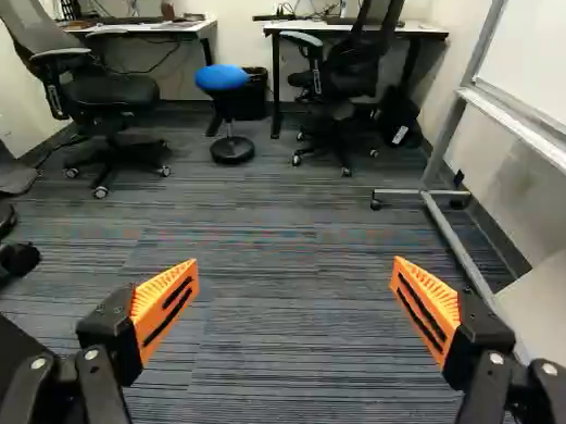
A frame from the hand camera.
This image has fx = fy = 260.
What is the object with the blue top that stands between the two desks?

It is a stool with a padded seat.

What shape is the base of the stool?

The base of the stool is round, like a disc.

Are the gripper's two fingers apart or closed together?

Apart

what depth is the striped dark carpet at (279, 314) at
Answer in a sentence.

The depth is 102 cm.

